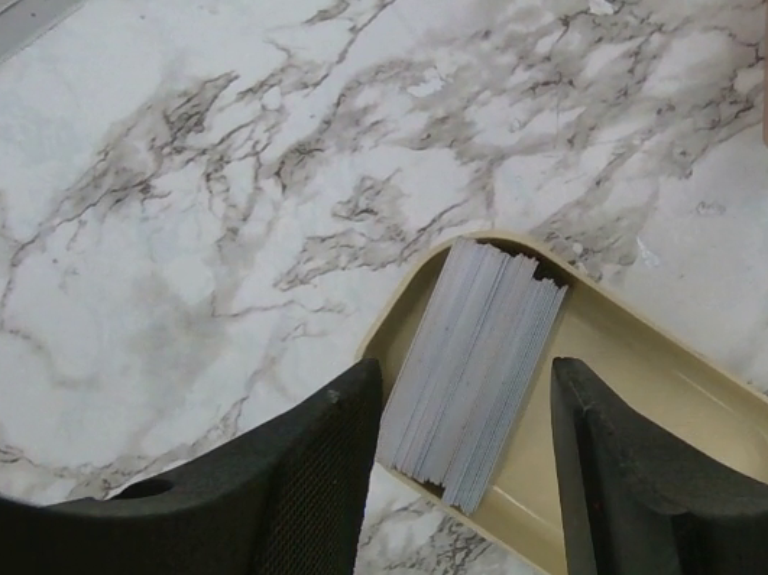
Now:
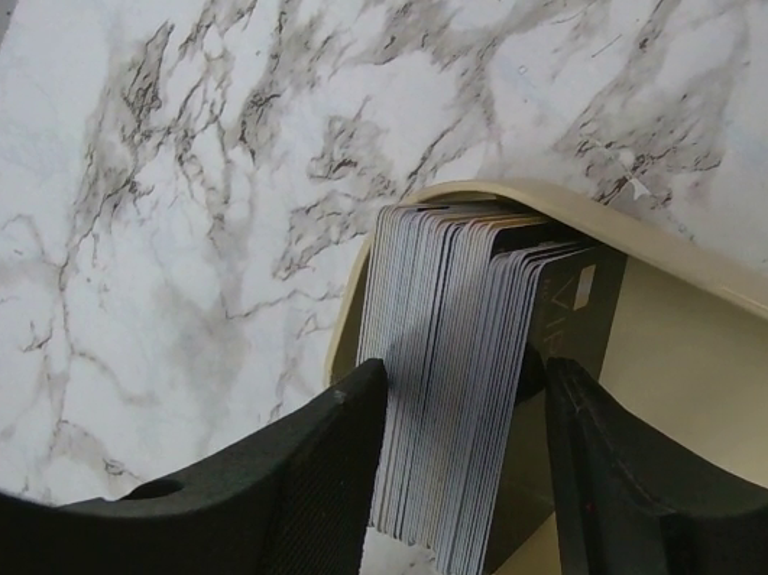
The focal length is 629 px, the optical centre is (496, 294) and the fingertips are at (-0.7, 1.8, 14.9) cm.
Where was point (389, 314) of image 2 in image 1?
[448, 313]
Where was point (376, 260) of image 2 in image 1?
[446, 270]
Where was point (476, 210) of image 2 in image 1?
[508, 253]
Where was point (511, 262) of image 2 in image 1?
[544, 284]
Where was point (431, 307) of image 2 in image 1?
[482, 309]
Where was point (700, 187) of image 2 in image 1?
[620, 274]
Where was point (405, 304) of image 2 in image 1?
[462, 306]
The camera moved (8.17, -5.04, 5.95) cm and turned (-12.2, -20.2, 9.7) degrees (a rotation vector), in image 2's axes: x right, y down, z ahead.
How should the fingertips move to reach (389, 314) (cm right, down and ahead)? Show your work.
Same point in image 1: (448, 313)
Lens distortion: small
Corrected for the turn = (448, 313) rotated by (12.2, 20.2, -9.7) degrees = (667, 164)
Disparity in x = 667 − 389 = 278 px
Pixels from centre = 667 − 496 = 171 px
Depth = (focal length × move right − pixels from centre × move ahead) ÷ disparity = (629 × 8.17 − 171 × 5.95) ÷ 278 = (5138.93 − 1017.45) ÷ 278 = 4121.48 ÷ 278 = 14.8 cm
Right of the camera = (x − centre x) × depth ÷ focal length = (389 − 496) × 14.8 ÷ 629 = -2.5 cm
Down from the camera = (y − centre y) × depth ÷ focal length = (314 − 294) × 14.8 ÷ 629 = 0.5 cm
Offset = (right, down, depth) − fingertips = (-2.5, 0.5, 14.8) − (-0.7, 1.8, 14.9) = (-1.8, -1.3, -0.1) cm
If I closed now, would that point be between the fingertips? maybe
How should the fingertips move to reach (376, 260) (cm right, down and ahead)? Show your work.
Same point in image 1: (446, 270)
Lens distortion: small
Corrected for the turn = (446, 270) rotated by (12.2, 20.2, -9.7) degrees = (658, 118)
Disparity in x = 658 − 376 = 282 px
Pixels from centre = 658 − 496 = 162 px
Depth = (focal length × move right − pixels from centre × move ahead) ÷ disparity = (629 × 8.17 − 162 × 5.95) ÷ 282 = (5138.93 − 963.9) ÷ 282 = 4175.03 ÷ 282 = 14.8 cm
Right of the camera = (x − centre x) × depth ÷ focal length = (376 − 496) × 14.8 ÷ 629 = -2.8 cm
Down from the camera = (y − centre y) × depth ÷ focal length = (260 − 294) × 14.8 ÷ 629 = -0.8 cm
Offset = (right, down, depth) − fingertips = (-2.8, -0.8, 14.8) − (-0.7, 1.8, 14.9) = (-2.1, -2.6, -0.1) cm
If I closed now, would that point be between the fingertips? no
